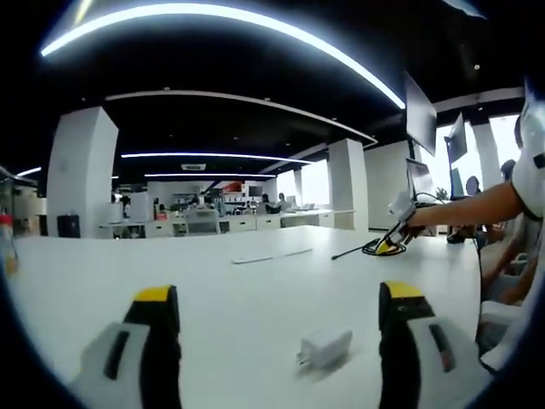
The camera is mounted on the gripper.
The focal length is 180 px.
What is the depth value of the spot at pixel column 162, row 298? 0.07 m
I'm wondering how far the spot at pixel column 180, row 234 is from the spot at pixel column 370, row 154. 5.38 m
Estimate how far from the lens the spot at pixel column 370, row 154 is. 4.86 m
The spot at pixel column 340, row 334 — depth? 0.14 m
